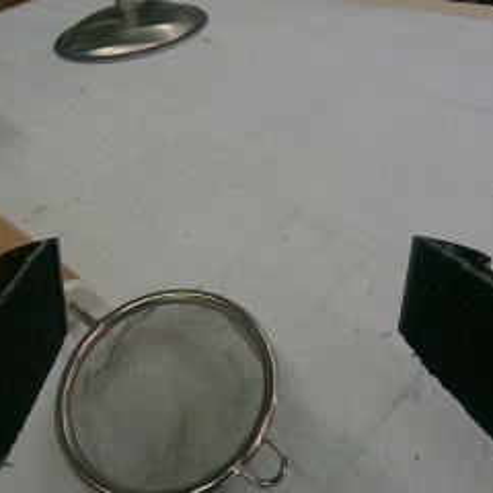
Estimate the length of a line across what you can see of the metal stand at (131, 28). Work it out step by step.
Real span ≈ 14.1 cm
Endpoints: (61, 35), (204, 22)
Span in the image = sqrt((204 - 61)^2 + (35 - 22)^2) = 144 px
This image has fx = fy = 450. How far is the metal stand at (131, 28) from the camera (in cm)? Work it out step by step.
Depth = focal length * real span / span in the image = 450 * 14.1 / 144 = 44.1 cm
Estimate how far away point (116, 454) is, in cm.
13.5
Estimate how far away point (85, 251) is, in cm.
20.6
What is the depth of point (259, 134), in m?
0.257
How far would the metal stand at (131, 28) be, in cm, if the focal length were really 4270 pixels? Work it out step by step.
Depth = focal length * real span / span in the image = 4270 * 14.1 / 144 = 418.1 cm
